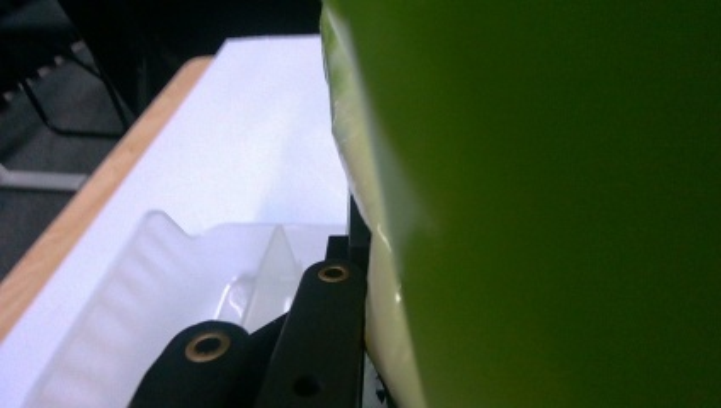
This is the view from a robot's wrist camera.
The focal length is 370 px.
Operator: how far is the spot at [218, 293] from the spot at [238, 281] in real life
[A] 0.7 in
[B] 1.3 in
Robot: [A] 0.7 in
Operator: how far is the spot at [169, 60] from the spot at [45, 68] in real life
[A] 53.8 in
[B] 36.7 in
Robot: [A] 53.8 in
Operator: how far is the spot at [34, 29] from the spot at [119, 293] in real life
[A] 198.4 in
[B] 114.4 in
[C] 344.1 in
[D] 66.0 in
Robot: [D] 66.0 in
Operator: Compare the depth of the spot at [238, 281] and the spot at [169, 60]; which is closer to the camera?
[A] the spot at [238, 281]
[B] the spot at [169, 60]
Robot: [A] the spot at [238, 281]
Operator: What distance is the spot at [191, 169] from the camera at?
[A] 3.3 in
[B] 14.9 in
[C] 7.0 in
[D] 31.6 in
Robot: [B] 14.9 in
Operator: How far is the spot at [45, 68] from where the picture was taken?
[A] 59.9 in
[B] 118.0 in
[C] 84.1 in
[D] 165.7 in
Robot: [C] 84.1 in
Operator: In this picture, how far from the camera is the spot at [119, 293]?
[A] 7.3 in
[B] 15.8 in
[C] 10.8 in
[D] 23.2 in
Robot: [A] 7.3 in
